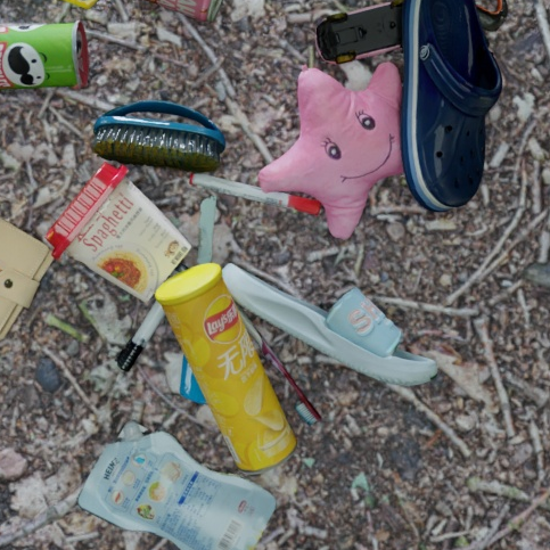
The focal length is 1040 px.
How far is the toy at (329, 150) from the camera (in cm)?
109.9
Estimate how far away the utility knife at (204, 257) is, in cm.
112.6
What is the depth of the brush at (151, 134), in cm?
112.2
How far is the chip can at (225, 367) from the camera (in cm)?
106.3
